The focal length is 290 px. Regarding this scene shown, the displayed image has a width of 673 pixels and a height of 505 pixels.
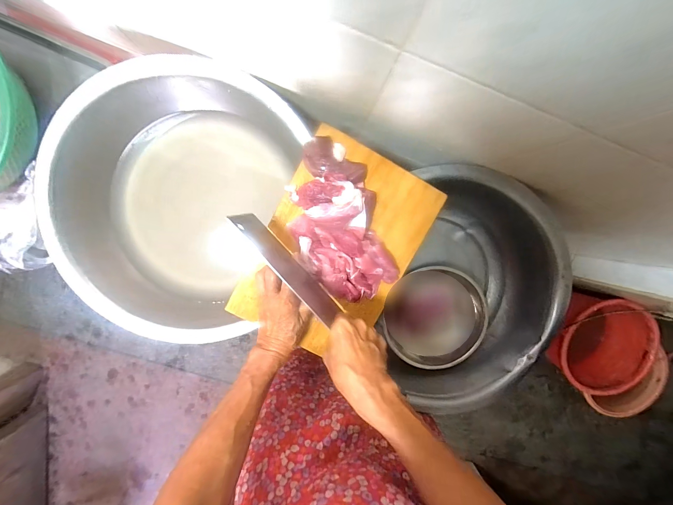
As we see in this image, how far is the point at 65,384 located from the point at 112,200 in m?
1.110

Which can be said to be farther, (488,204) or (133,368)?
(133,368)

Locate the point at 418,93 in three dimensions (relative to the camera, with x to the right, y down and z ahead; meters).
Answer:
(0.090, -0.176, 0.325)

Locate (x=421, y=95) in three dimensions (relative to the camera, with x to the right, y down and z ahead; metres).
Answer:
(0.095, -0.175, 0.327)

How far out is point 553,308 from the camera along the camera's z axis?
521mm

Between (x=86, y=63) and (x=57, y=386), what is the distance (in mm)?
1231

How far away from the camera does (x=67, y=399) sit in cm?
116.4

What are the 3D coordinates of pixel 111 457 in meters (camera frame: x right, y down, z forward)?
(-0.912, 0.830, 1.193)

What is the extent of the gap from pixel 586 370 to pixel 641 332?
0.207m

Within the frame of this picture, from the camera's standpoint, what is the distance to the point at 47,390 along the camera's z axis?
112.6 centimetres

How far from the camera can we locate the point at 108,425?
1164 mm

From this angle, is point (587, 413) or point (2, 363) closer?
point (2, 363)

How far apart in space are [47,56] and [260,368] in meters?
0.653

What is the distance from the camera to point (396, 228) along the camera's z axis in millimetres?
461

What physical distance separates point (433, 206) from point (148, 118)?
0.495m

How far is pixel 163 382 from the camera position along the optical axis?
115.7cm

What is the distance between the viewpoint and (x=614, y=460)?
1335 millimetres

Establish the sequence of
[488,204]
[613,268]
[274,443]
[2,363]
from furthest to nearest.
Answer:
[2,363], [613,268], [488,204], [274,443]

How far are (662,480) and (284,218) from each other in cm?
210.3

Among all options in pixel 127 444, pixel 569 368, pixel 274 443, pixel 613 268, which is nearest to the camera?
pixel 274 443

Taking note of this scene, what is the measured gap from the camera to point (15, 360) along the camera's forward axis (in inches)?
43.12

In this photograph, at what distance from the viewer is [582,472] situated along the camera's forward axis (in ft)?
4.254
